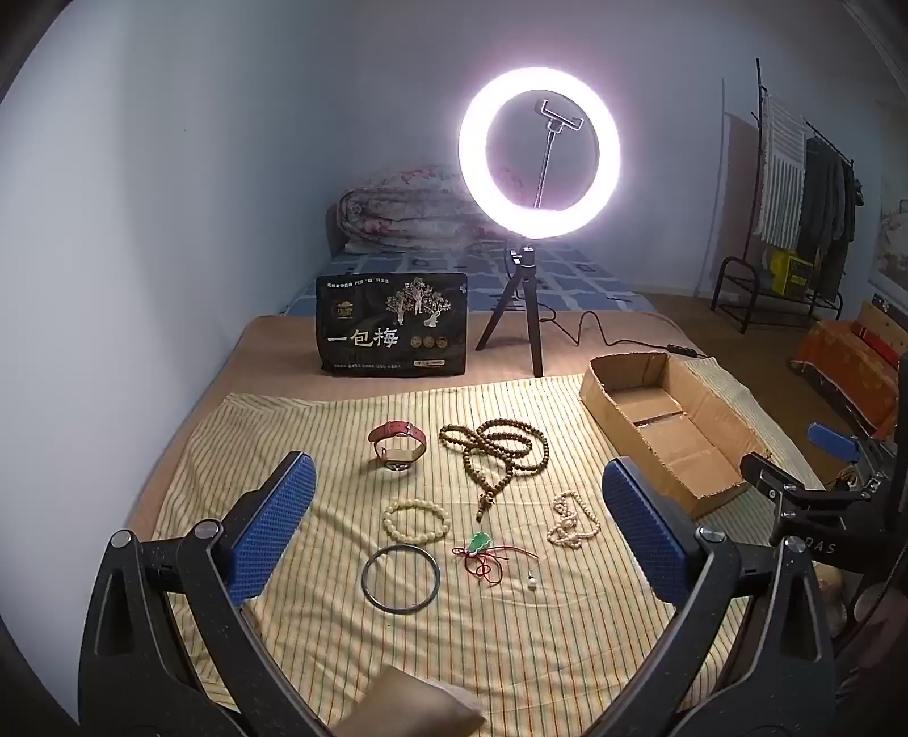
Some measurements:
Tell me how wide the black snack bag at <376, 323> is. 15.7 centimetres.
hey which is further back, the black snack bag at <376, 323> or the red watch The black snack bag.
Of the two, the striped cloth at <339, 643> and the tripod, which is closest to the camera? The striped cloth.
